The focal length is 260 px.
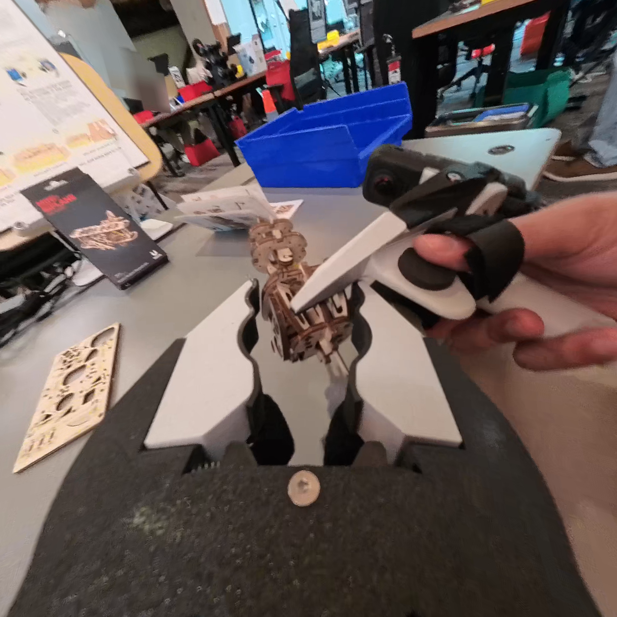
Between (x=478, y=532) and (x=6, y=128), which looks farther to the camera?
(x=6, y=128)

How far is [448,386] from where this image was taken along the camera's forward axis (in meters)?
0.075

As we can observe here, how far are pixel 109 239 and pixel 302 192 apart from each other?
0.353 meters

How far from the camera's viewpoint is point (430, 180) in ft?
0.421

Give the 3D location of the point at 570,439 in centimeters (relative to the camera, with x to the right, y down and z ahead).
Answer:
(15.7, 7.8, 15.5)

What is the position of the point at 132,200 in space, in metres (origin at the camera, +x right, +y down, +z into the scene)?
(-1.429, -0.881, 2.102)

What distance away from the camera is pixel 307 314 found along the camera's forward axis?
123 mm

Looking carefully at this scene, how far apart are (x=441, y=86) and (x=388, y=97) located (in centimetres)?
185.6

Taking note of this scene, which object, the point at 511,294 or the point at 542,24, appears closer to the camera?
the point at 511,294

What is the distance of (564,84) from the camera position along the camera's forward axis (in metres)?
1.628

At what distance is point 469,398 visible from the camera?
7.2 cm

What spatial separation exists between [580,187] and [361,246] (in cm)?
176.5

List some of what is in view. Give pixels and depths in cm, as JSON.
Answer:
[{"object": "table", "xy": [187, 300], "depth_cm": 37.1}]

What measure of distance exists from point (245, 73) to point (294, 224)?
111.89 inches

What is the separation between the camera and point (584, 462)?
0.481 feet

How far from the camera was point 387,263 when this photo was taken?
120 mm

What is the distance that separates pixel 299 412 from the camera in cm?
20.9

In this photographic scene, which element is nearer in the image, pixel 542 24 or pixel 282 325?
pixel 282 325
